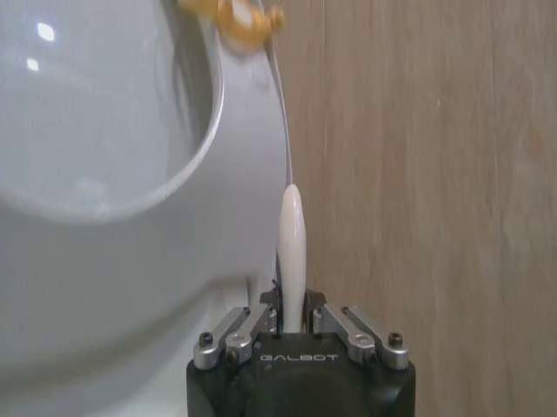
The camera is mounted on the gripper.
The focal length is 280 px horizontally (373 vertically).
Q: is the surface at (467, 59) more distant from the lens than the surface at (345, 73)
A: No
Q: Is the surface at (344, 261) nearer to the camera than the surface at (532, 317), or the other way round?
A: surface at (532, 317)
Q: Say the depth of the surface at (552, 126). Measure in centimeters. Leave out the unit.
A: 34.8
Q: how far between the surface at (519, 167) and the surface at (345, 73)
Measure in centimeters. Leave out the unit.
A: 29.9
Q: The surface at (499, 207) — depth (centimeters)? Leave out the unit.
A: 37.4
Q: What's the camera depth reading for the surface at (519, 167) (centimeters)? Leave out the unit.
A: 36.5
